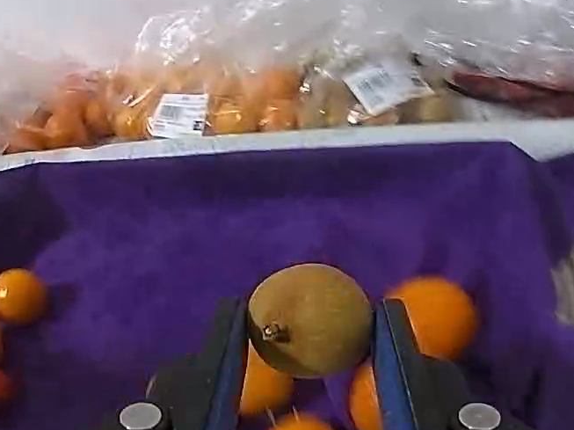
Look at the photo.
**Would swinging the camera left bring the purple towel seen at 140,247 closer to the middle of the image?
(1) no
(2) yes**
(2)

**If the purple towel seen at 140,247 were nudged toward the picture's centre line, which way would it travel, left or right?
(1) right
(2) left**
(1)

